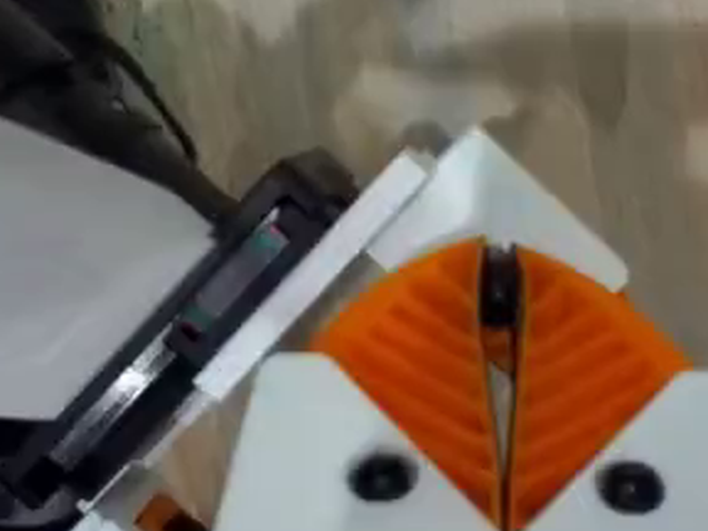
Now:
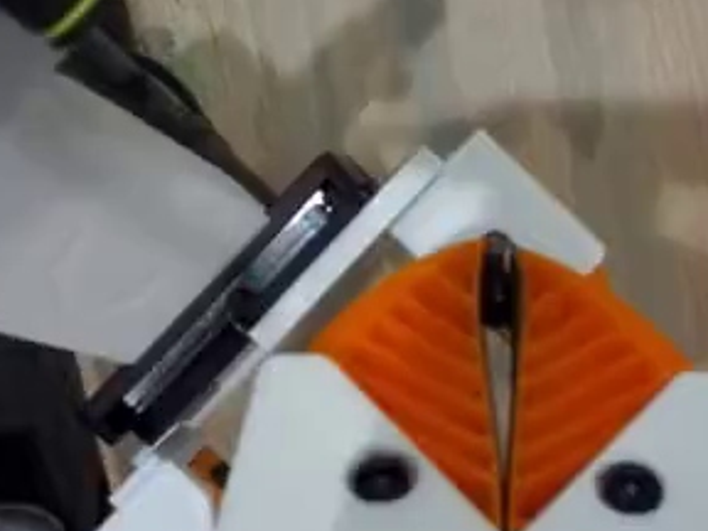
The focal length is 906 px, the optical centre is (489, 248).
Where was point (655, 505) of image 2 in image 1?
on the gripper
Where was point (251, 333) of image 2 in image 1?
[198, 379]
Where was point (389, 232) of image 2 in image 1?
[366, 251]
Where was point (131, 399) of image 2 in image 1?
[57, 456]
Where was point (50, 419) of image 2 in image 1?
hidden
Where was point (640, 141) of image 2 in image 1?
[668, 115]
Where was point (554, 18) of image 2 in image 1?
out of view
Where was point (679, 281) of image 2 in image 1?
out of view
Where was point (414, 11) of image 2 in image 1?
out of view
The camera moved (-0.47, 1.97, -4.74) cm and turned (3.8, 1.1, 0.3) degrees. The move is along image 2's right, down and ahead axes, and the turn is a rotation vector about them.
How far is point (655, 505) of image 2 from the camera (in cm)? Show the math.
Match in image 1: it moves with the camera, so can't triangulate
Estimated depth ≈ 14.4 cm
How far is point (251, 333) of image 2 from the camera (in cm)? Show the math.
Match in image 1: (198, 379)
Lens distortion: small
Corrected for the turn = (198, 379) rotated by (-3.8, -1.1, -0.3) degrees = (176, 444)
Parallax in y = 444 − 333 = 111 px
Pixels from centre = 444 − 248 = 196 px
Depth = (focal length × move down − pixels from centre × move ahead) / parallax = (906 × 1.97 − 196 × (-4.74)) / 111 = (1784.82 − (-929.04)) / 111 = 2713.86 / 111 = 24.4 cm
